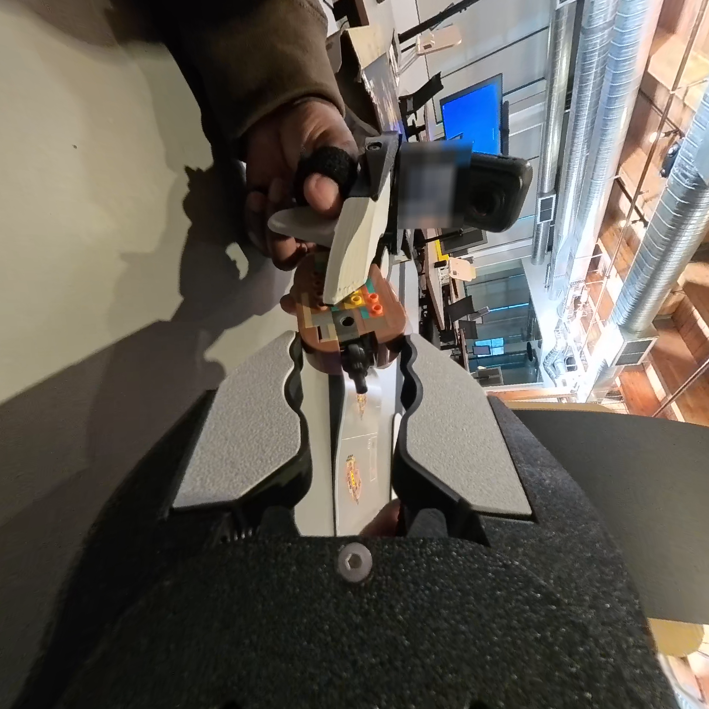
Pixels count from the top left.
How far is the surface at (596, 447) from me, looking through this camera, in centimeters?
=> 51.4
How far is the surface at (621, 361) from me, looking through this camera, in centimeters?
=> 396.5
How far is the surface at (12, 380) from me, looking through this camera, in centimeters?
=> 10.7
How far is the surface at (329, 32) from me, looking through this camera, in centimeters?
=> 47.7
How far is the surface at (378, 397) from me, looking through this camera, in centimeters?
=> 41.4
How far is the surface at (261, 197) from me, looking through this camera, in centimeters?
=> 20.7
